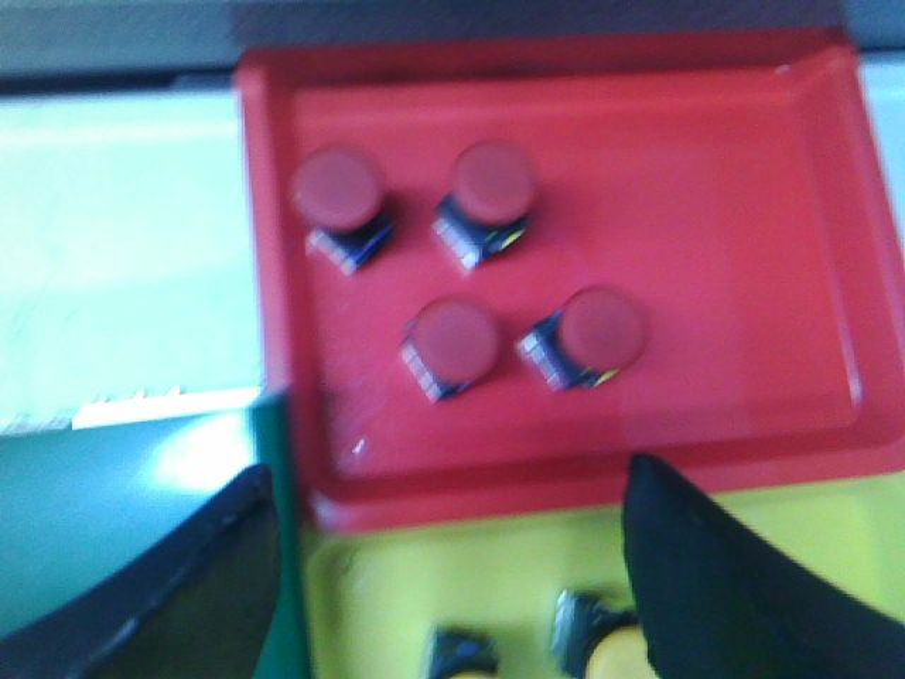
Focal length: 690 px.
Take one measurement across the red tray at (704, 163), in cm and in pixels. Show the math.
True size ~ 32.3 cm
Opposite edges: (264, 295), (894, 230)
Size in pixels = sqrt((894 - 264)**2 + (295 - 230)**2) = 633 px
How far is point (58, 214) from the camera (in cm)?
35.6
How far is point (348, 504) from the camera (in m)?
0.32
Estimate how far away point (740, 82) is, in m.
0.41
